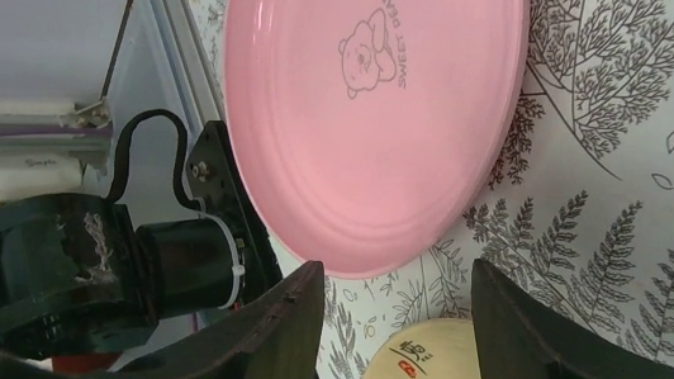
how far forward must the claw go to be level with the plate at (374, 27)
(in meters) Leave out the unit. 0.126
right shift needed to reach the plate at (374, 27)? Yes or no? no
